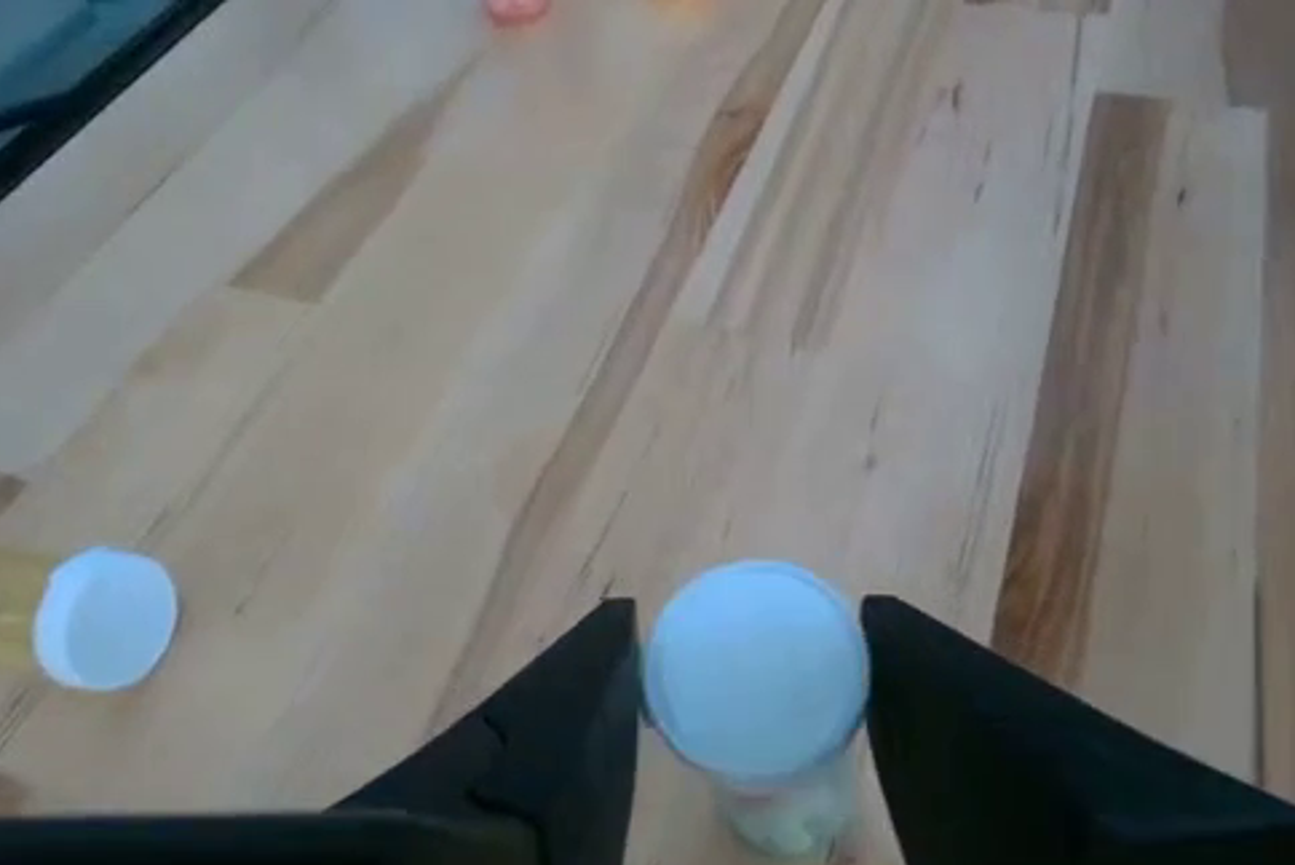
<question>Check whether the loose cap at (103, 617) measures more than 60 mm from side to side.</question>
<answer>no</answer>
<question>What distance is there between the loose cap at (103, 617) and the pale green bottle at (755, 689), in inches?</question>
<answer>5</answer>
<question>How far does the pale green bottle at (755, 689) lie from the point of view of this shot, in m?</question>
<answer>0.10</answer>
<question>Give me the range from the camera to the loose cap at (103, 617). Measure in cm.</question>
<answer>16</answer>
